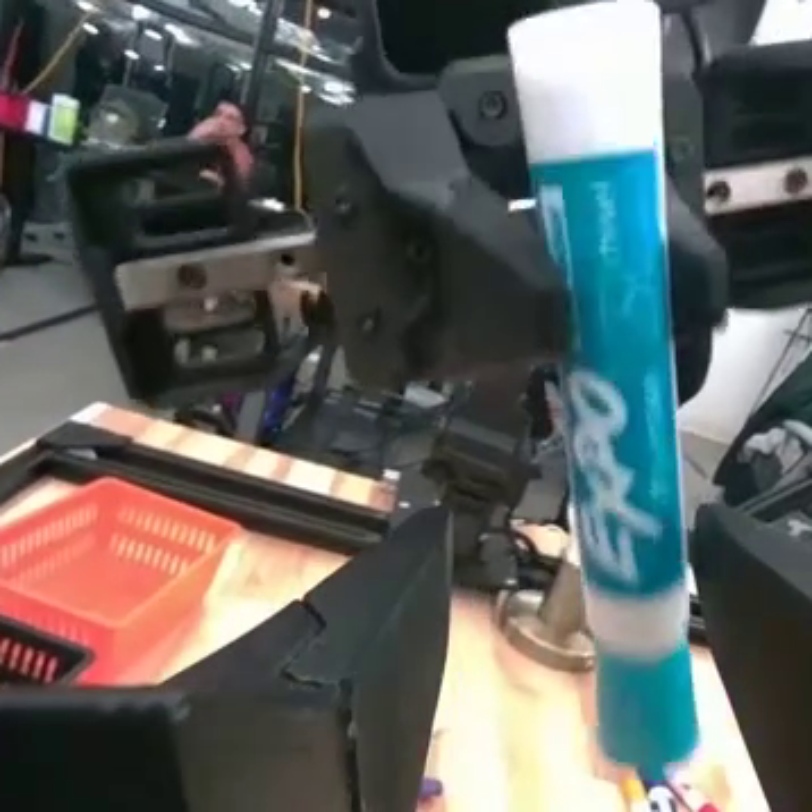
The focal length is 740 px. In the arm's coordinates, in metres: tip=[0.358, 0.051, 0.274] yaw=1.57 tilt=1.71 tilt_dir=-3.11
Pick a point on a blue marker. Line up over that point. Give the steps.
Blue marker: pixel (586, 46)
Spot straight below the gripper: (580, 543)
Offset right in the image ≈ -0.019 m
Offset up in the image ≈ -0.010 m, ignoring height (the point only appears above the landing spot because of the viewpoint)
Image right, in the arm's axes = (cos(yaw), sin(yaw)) = (cos(1.57), sin(1.57)) = (0.001, 1.000)
Image up, in the arm's axes = (-sin(yaw), cos(yaw)) = (-1.000, 0.001)
Move = offset right × image right + offset up × image up = -0.019 × (0.001, 1.000) + (-0.010) × (-1.000, 0.001) = (0.010, -0.019) m
Goal = tip + move = (0.358, 0.051) + (0.010, -0.019) = (0.368, 0.032) m
Length of the move = √(0.010² + (-0.019)²) = 0.021 m
Already lined up (within 0.02 m)? 0.021 ≥ 0.02, so no
